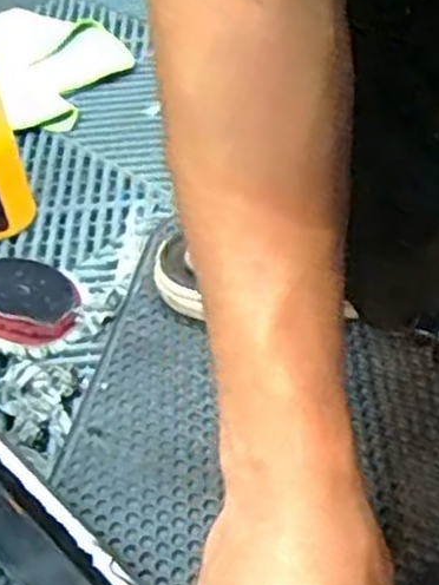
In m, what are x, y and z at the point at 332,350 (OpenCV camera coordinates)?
(0.045, 0.024, 0.347)

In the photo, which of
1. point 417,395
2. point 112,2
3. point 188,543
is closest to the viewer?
point 188,543

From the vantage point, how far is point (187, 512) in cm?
50.7

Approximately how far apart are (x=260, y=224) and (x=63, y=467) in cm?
26.7

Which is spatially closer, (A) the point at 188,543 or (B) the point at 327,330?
(B) the point at 327,330

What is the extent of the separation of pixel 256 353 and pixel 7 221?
1.336 ft

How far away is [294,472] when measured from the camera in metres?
0.339

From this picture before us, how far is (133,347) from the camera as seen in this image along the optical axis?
612 mm

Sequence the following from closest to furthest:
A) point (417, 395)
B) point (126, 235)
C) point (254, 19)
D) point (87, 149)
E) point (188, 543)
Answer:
point (254, 19) → point (188, 543) → point (417, 395) → point (126, 235) → point (87, 149)

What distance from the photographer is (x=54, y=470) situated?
1.765 feet

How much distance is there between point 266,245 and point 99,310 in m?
0.302

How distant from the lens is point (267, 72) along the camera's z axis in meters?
0.331

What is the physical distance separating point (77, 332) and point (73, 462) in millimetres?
118

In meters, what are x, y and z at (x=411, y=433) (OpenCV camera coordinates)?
(0.120, 0.088, 0.534)

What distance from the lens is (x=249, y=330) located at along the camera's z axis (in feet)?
1.152

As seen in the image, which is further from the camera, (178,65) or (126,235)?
(126,235)

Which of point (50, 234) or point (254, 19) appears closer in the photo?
point (254, 19)

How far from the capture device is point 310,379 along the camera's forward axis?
1.126 ft

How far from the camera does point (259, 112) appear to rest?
33.3 cm

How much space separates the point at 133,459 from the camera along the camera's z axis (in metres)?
0.539

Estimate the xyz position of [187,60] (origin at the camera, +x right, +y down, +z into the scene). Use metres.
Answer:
(-0.012, -0.087, 0.337)

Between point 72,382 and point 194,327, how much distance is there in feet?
0.312

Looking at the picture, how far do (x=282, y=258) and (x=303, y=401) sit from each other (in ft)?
0.187
